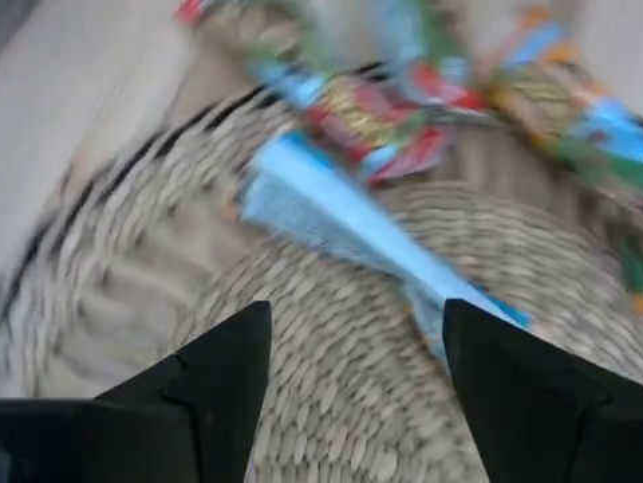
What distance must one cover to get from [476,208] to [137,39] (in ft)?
0.555

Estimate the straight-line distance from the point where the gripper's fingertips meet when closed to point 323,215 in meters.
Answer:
0.057

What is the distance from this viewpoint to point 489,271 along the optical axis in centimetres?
17.6

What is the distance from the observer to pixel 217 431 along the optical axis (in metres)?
0.068

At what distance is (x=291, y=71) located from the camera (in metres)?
0.182

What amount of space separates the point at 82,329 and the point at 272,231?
0.257 ft

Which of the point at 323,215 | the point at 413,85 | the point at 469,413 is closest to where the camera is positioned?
the point at 469,413

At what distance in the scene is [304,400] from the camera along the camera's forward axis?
0.517 feet

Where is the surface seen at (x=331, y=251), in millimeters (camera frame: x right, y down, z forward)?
(4, 4, 169)

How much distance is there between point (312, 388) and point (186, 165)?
3.96 inches

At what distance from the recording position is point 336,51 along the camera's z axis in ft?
0.643

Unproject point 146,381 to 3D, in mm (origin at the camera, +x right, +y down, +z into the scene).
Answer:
(-26, 21, 65)

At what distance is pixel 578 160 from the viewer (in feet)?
0.567

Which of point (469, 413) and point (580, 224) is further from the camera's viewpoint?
point (580, 224)

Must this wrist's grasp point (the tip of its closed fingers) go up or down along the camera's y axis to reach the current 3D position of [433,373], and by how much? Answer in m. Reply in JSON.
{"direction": "down", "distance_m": 0.030}

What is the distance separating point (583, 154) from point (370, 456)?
0.142 metres

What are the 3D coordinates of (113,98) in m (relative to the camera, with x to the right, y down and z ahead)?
(-0.091, -0.062, 0.189)

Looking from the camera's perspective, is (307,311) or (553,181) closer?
(307,311)

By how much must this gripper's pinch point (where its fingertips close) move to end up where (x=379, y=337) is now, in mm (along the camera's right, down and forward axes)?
(12, 17, 57)

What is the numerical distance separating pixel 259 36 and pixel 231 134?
5.4 cm

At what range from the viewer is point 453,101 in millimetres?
180

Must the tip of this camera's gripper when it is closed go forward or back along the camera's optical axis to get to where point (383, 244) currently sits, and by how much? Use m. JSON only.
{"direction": "forward", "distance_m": 0.044}

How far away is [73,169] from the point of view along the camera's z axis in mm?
178

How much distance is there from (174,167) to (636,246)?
18.7cm

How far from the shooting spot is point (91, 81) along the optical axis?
0.190m

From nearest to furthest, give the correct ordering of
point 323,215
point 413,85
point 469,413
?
point 469,413
point 323,215
point 413,85
